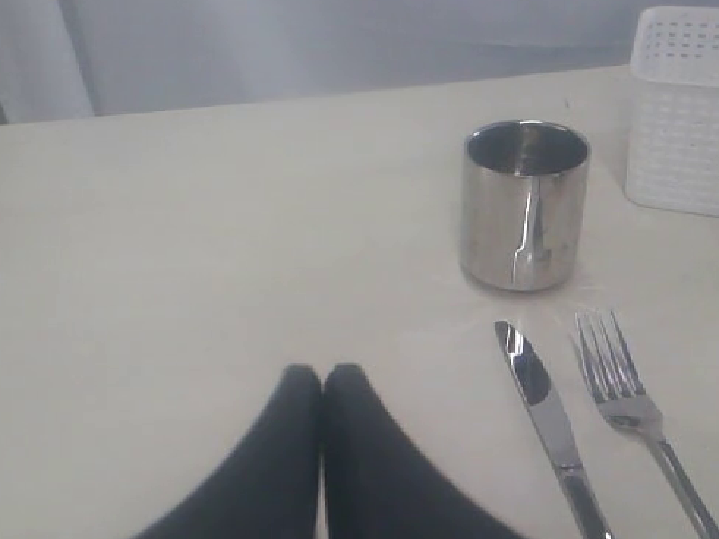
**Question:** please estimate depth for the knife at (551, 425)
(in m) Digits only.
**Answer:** 0.345

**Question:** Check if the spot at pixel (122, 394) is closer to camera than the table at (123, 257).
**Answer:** Yes.

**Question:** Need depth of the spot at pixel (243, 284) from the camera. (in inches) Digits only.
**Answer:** 17.8

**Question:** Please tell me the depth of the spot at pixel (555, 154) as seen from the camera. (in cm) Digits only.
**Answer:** 43.3

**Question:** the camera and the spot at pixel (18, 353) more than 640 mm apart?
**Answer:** No.

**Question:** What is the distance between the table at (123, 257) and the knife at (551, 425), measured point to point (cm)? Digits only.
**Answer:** 29.9

